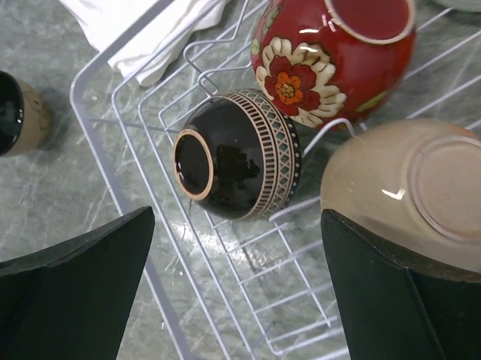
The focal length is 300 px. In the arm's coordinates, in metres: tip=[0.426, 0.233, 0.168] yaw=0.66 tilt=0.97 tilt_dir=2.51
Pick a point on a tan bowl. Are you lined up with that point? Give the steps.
Tan bowl: at (25, 120)
Where the gripper would land if lowered straight down: (281, 206)
Error right in the picture ~ -0.324 m
Error up in the picture ~ 0.097 m
Picture right, in the arm's axes = (cos(yaw), sin(yaw)) = (cos(0.66), sin(0.66)) = (0.790, 0.613)
Picture up, in the arm's axes = (-sin(yaw), cos(yaw)) = (-0.613, 0.790)
Move = error right * picture right + error up * picture up = -0.324 * (0.790, 0.613) + 0.097 * (-0.613, 0.790) = (-0.315, -0.122) m
Goal = tip + move = (0.426, 0.233) + (-0.315, -0.122) = (0.111, 0.111) m
Distance to move = sqrt((-0.315)**2 + (-0.122)**2) = 0.338 m
Lined up (within 0.02 m)? 0.338 >= 0.02, so no
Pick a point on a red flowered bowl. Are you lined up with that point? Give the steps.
Red flowered bowl: at (331, 59)
Where the gripper would land if lowered straight down: (281, 206)
Error right in the picture ~ 0.043 m
Error up in the picture ~ 0.088 m
Picture right, in the arm's axes = (cos(yaw), sin(yaw)) = (cos(0.66), sin(0.66)) = (0.790, 0.613)
Picture up, in the arm's axes = (-sin(yaw), cos(yaw)) = (-0.613, 0.790)
Move = error right * picture right + error up * picture up = 0.043 * (0.790, 0.613) + 0.088 * (-0.613, 0.790) = (-0.020, 0.096) m
Goal = tip + move = (0.426, 0.233) + (-0.020, 0.096) = (0.406, 0.329) m
Distance to move = sqrt((-0.020)**2 + 0.096**2) = 0.098 m
Lined up (within 0.02 m)? 0.098 >= 0.02, so no
